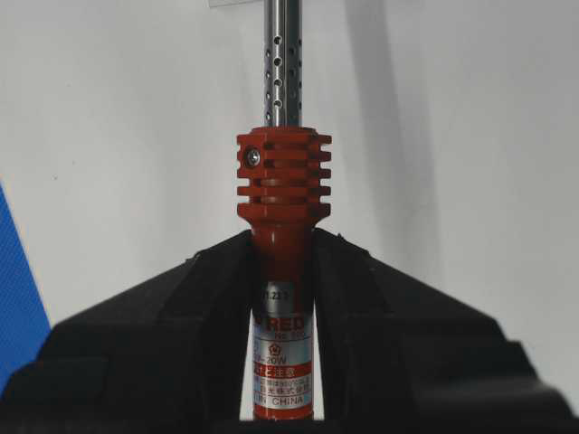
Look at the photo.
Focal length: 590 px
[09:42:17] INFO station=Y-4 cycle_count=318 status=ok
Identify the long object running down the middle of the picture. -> It is a soldering iron with a perforated metal sleeve.
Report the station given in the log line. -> Y-4
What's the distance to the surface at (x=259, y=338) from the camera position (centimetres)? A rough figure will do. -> 15
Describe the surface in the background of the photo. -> A plain, pale whitish surface
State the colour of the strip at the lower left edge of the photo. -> The strip at the lower left edge is blue.
